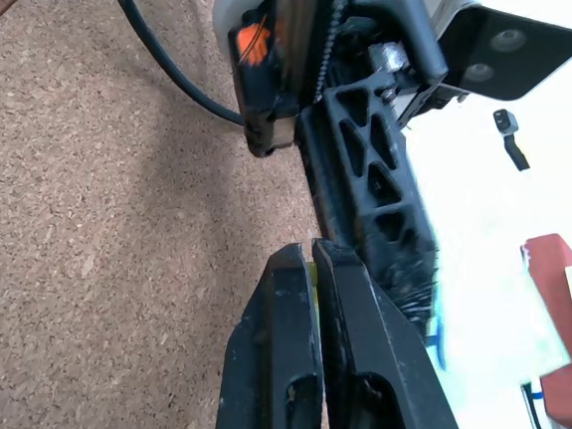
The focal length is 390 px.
Estimate the camera's range to the point at column 27, row 423.
a) 251 mm
b) 112 mm
c) 168 mm
d) 376 mm
Answer:
b)
Estimate the camera's range to the point at column 486, row 93.
a) 293 mm
b) 151 mm
c) 78 mm
Answer:
b)
Estimate the camera's range to the point at column 121, row 44.
a) 315 mm
b) 178 mm
Answer:
b)
